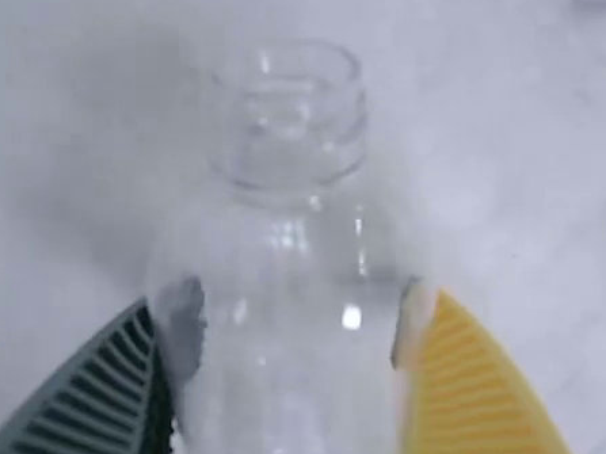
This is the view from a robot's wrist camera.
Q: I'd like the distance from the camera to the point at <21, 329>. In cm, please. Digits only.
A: 13.0
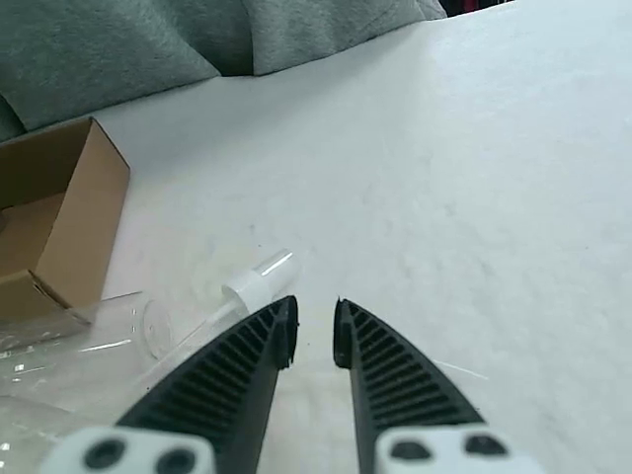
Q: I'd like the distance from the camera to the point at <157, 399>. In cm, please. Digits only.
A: 8.9
